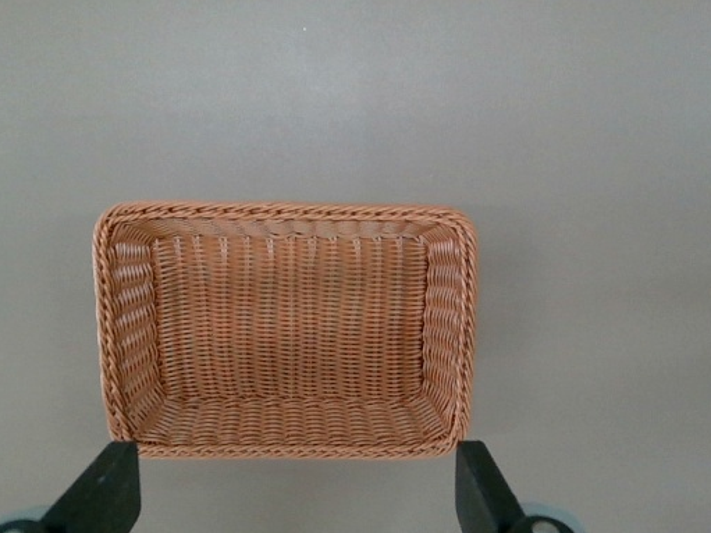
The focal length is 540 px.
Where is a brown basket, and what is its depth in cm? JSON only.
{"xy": [270, 330], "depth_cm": 55.3}
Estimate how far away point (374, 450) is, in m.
0.519
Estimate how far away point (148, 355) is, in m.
0.543
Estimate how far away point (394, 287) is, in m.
0.550
